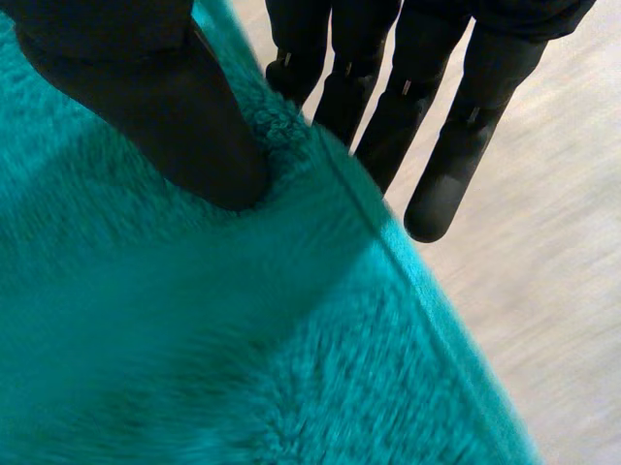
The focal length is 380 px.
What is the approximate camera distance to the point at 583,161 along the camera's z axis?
531 millimetres

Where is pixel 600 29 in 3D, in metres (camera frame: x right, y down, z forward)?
(0.425, -0.291, 0.550)

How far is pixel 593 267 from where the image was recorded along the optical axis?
515mm

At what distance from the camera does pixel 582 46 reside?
549 mm

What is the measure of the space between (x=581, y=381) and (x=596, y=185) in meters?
0.267

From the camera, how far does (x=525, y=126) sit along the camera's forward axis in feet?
1.779

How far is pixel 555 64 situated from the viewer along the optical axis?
0.549m

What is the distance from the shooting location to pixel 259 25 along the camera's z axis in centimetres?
59.0

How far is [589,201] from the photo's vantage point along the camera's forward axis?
1.720 ft

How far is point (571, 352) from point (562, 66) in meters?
0.404

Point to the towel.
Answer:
(214,330)

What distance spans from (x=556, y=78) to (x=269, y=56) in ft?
1.386

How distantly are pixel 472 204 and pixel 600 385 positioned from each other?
0.288 meters

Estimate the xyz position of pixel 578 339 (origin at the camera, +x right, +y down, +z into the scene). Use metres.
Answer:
(0.364, 0.148, 0.508)

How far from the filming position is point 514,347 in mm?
513
